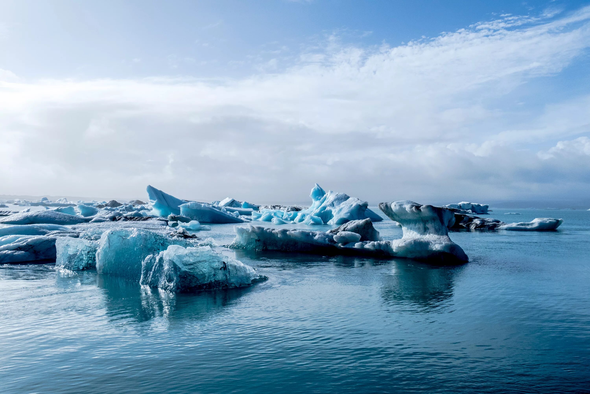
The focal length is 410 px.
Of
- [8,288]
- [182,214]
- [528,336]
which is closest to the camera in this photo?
[528,336]

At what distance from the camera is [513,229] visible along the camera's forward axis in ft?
80.6

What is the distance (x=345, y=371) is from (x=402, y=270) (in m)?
6.33

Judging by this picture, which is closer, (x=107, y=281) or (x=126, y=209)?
(x=107, y=281)

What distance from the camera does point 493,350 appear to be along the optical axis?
4.37 metres

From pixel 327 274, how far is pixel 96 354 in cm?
575

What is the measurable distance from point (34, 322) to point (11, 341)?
699 millimetres

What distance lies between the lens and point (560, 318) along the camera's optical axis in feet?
18.5

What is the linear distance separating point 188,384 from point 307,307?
2824 millimetres

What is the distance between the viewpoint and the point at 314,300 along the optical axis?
6535mm

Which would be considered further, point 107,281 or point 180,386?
point 107,281

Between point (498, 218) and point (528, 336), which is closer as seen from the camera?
point (528, 336)

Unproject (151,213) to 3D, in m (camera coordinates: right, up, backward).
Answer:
(-10.65, -1.24, -30.33)

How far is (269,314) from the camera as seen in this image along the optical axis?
5.64 metres

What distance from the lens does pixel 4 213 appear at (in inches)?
1216

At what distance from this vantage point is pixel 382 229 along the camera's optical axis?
25.2 meters

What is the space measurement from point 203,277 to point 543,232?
22.9m

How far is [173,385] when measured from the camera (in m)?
3.49

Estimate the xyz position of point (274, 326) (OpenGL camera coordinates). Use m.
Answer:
(-0.26, -1.61, -5.09)

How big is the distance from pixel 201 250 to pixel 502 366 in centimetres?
503

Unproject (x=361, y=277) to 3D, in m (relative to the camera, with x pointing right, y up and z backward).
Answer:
(1.44, -1.74, -8.87)

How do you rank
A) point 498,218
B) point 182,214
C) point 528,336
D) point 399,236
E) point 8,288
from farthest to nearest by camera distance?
1. point 498,218
2. point 182,214
3. point 399,236
4. point 8,288
5. point 528,336

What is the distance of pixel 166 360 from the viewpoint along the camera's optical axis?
13.1 ft
